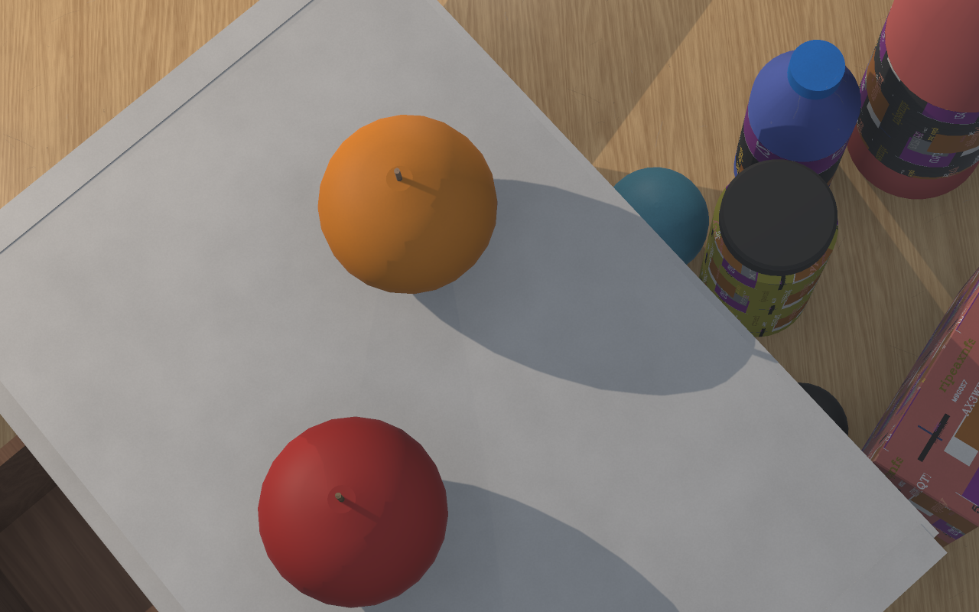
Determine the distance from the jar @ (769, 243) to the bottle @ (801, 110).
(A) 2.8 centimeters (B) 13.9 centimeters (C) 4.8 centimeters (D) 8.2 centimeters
(D) 8.2 centimeters

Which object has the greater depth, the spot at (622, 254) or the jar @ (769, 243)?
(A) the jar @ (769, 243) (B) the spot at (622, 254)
(A) the jar @ (769, 243)

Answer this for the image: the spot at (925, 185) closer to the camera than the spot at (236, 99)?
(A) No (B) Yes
(A) No

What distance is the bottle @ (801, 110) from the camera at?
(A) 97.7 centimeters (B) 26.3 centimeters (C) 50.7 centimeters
(A) 97.7 centimeters

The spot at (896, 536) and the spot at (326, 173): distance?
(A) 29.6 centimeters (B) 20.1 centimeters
(A) 29.6 centimeters

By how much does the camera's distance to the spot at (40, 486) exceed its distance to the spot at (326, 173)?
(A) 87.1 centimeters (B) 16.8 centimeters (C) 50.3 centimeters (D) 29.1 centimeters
(D) 29.1 centimeters

